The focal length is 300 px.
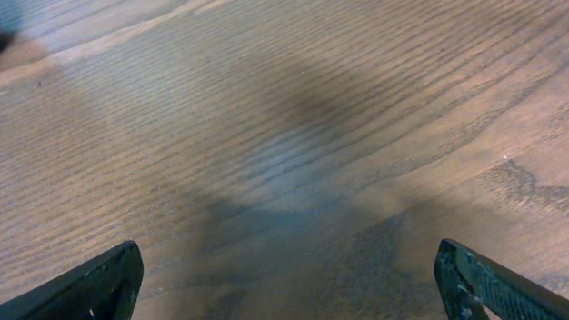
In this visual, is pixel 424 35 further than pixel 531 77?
Yes

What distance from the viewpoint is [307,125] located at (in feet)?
0.51

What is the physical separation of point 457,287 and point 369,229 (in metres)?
0.05

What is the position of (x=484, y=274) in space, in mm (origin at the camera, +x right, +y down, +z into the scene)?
(50, 29, 73)

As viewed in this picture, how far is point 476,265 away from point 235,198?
101 millimetres

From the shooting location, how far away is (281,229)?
0.14m

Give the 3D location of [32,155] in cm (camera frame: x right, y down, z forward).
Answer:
(-15.0, -0.2, 17.3)

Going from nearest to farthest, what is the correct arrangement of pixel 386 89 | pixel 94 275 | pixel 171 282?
pixel 94 275 → pixel 171 282 → pixel 386 89

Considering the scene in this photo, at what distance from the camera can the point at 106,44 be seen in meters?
0.21

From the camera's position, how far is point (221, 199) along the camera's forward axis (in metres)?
0.14

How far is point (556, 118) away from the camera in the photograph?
0.457ft

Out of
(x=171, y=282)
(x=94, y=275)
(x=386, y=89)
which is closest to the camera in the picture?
(x=94, y=275)

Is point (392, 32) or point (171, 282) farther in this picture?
point (392, 32)

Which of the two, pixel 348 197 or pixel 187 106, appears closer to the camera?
pixel 348 197

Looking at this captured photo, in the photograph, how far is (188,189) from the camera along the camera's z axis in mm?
150

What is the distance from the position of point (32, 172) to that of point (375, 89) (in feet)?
0.66

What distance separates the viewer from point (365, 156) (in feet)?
0.47

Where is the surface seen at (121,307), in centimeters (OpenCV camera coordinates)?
(-4.7, 4.3, 8.5)

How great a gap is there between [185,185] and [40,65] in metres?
0.16

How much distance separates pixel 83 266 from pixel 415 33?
0.19 metres

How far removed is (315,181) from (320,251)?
3.3 centimetres

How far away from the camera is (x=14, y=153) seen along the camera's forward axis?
0.18m

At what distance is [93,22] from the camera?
0.22m
